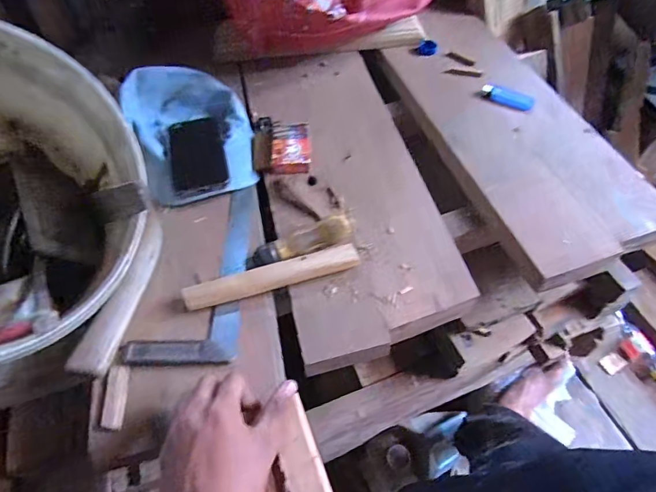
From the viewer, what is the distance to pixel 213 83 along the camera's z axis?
0.682m

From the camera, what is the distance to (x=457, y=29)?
883 millimetres

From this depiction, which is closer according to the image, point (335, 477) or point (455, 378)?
point (455, 378)

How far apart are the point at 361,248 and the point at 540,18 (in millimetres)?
706

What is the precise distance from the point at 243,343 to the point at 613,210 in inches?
19.39

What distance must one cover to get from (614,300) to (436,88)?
42.3cm

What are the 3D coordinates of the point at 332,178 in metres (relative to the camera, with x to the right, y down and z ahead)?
(0.006, -0.094, 0.631)

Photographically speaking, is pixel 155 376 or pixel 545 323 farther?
pixel 545 323

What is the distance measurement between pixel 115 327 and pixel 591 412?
1.081 metres

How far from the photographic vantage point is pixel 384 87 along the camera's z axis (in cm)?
84.0

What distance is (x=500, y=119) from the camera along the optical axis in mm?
703

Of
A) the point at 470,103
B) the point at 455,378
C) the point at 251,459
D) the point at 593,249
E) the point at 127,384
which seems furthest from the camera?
the point at 470,103

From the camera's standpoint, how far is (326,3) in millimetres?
661

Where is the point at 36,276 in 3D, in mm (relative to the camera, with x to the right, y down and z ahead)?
(-283, 29, 438)

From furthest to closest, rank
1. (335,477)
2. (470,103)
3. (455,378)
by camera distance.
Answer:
(335,477)
(470,103)
(455,378)

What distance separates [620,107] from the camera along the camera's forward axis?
1117 millimetres

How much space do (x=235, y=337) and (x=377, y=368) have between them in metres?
0.282

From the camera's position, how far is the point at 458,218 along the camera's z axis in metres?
0.649

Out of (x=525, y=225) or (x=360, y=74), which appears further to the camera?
(x=360, y=74)

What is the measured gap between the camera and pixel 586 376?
1.137m

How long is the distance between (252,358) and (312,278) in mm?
116

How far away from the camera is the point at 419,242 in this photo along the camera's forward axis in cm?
55.6

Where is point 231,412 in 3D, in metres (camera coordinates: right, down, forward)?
(-0.081, 0.139, 0.376)
